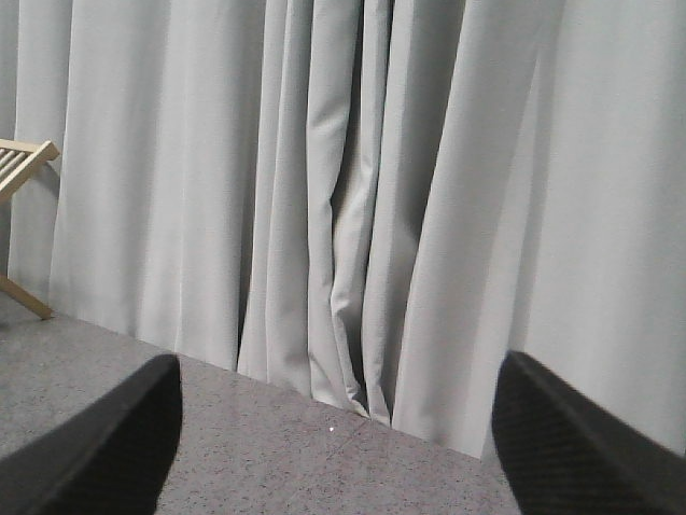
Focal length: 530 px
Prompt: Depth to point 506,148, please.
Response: Approximately 56.1 cm

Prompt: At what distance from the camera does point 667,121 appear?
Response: Approximately 46.5 cm

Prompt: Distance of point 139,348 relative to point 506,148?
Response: Approximately 57.6 cm

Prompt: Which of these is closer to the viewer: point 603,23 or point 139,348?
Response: Point 603,23

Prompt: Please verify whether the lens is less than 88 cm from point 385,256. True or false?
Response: True

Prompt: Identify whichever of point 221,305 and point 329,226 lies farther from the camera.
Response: Point 221,305

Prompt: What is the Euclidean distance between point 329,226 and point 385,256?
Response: Approximately 7.7 cm

